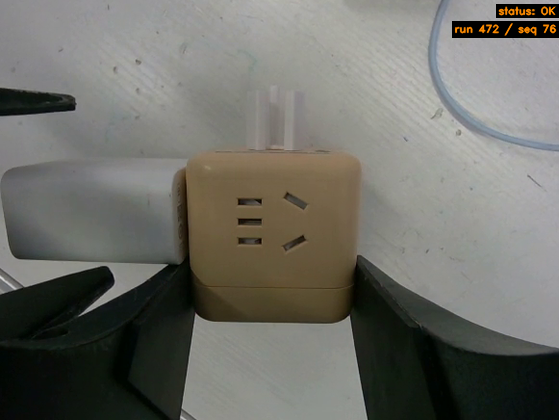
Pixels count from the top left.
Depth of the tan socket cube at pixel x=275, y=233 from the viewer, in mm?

120 millimetres

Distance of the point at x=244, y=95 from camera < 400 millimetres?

Yep

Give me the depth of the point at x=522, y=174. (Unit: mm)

202 millimetres

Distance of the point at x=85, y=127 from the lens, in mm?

235 millimetres

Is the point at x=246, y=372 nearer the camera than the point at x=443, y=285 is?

Nope

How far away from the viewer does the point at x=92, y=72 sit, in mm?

226 millimetres

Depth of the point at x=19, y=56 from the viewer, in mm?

230 millimetres

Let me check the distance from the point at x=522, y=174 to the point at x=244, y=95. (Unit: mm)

158 millimetres

